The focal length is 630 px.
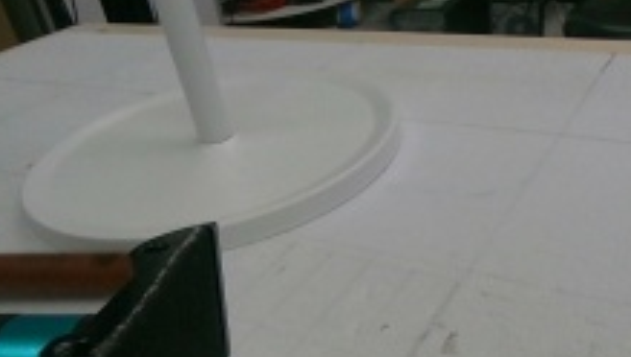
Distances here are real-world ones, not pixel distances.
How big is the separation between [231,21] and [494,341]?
10.211 ft

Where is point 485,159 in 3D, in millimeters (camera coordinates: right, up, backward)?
(87, 10, -315)

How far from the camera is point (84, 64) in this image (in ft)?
1.993

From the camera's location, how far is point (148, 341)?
7.6 cm

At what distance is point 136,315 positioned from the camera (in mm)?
75

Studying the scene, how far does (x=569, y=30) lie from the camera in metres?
1.194

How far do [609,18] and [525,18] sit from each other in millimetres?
634

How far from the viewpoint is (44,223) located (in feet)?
1.018

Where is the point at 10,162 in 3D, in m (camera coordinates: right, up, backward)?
(-0.191, 0.009, -0.423)

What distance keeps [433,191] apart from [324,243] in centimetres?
6.1

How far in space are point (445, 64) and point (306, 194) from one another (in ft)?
0.670

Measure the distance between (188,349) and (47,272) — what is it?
196 mm

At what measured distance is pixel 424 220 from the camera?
27.5 cm

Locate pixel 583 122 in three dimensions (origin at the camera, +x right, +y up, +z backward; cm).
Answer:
(14.7, 3.1, -33.3)

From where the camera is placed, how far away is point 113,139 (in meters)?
0.395

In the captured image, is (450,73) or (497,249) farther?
(450,73)

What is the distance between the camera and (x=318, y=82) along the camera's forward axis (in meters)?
0.424

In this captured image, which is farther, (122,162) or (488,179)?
(122,162)

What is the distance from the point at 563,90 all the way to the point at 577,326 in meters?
0.213

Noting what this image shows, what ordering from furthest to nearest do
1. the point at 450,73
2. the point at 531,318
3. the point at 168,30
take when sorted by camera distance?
1. the point at 450,73
2. the point at 168,30
3. the point at 531,318

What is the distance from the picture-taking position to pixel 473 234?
259mm

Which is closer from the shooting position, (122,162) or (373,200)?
(373,200)

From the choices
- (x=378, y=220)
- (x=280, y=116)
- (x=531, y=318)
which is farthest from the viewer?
(x=280, y=116)
